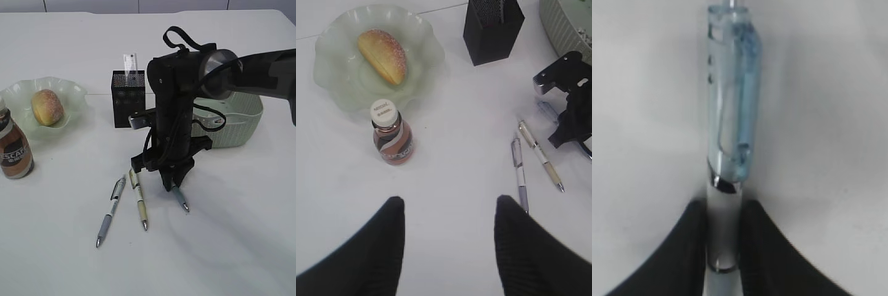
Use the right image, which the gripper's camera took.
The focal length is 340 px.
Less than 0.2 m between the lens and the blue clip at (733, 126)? yep
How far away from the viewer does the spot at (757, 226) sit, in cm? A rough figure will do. 10 cm
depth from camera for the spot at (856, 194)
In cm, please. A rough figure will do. 12 cm
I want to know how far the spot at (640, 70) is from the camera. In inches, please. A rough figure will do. 4 in
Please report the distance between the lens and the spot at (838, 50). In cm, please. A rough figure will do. 10 cm
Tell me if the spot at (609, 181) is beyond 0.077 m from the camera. yep
